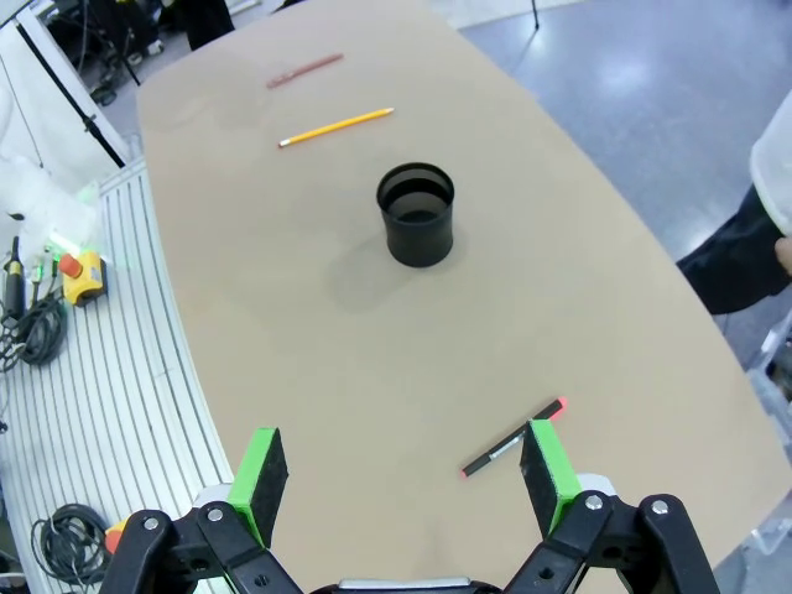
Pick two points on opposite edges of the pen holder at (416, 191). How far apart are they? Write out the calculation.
Physical span ≈ 12.0 cm
Opposite edges: (415, 163), (415, 266)
Span in pixels = 266 − 163 = 103 px
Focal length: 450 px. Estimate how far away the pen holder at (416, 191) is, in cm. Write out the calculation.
Distance = focal length × physical span / span in pixels = 450 × 12.0 / 103 = 52.4 cm
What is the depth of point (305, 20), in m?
0.776
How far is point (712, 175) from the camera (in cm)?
165.7
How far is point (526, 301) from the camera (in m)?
0.510
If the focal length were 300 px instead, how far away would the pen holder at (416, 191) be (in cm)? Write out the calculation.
Distance = focal length × physical span / span in pixels = 300 × 12.0 / 103 = 35.0 cm
